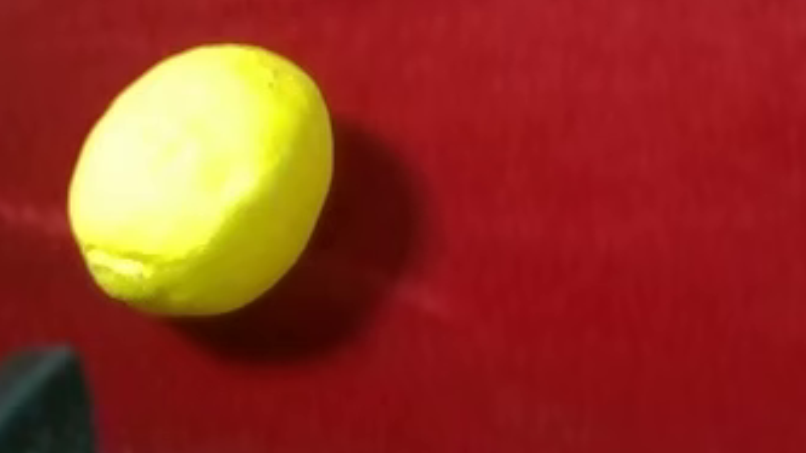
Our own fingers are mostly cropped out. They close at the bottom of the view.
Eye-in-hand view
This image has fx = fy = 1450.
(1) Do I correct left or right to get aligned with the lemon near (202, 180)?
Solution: left
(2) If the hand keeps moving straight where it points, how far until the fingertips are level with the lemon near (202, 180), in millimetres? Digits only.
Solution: 240
